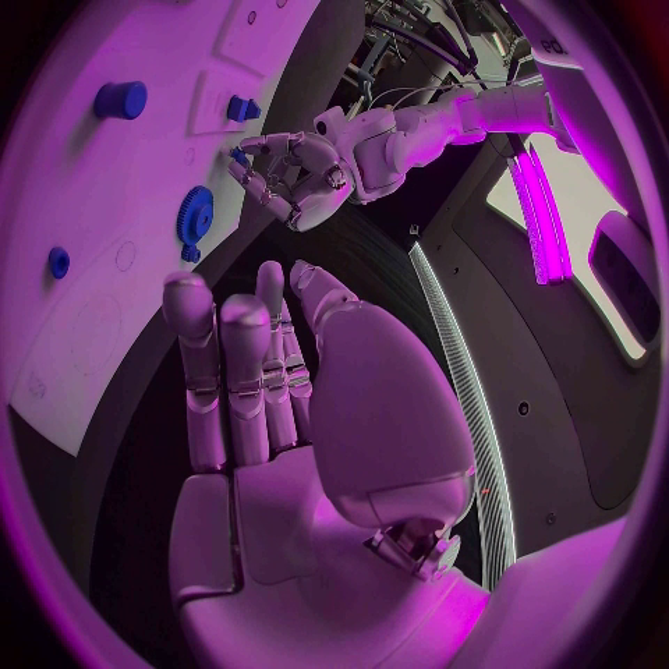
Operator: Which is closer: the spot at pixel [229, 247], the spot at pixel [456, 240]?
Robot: The spot at pixel [229, 247].
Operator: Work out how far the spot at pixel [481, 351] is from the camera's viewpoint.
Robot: 4.4 ft.
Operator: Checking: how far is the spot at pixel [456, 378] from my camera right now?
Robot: 4.9 ft.
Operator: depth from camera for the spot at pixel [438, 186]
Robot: 7.1 ft.
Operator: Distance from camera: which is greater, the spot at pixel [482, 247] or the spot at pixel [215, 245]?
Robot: The spot at pixel [482, 247].
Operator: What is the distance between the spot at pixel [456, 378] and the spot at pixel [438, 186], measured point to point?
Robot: 7.4 ft.
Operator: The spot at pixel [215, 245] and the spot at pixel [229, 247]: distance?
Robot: 0.4 ft.
